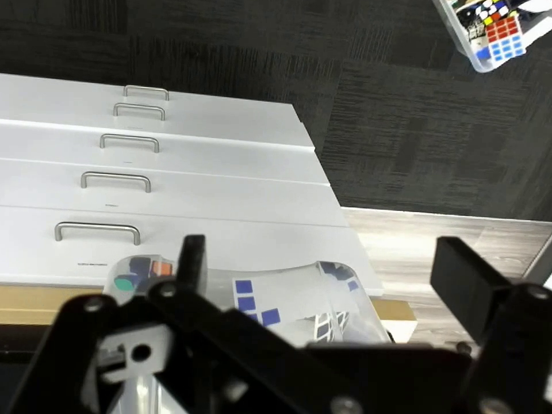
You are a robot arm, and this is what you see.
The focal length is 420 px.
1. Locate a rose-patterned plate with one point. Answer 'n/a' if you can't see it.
n/a
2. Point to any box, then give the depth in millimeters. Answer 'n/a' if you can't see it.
(216, 288), 393 mm
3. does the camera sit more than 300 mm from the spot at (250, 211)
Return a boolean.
True
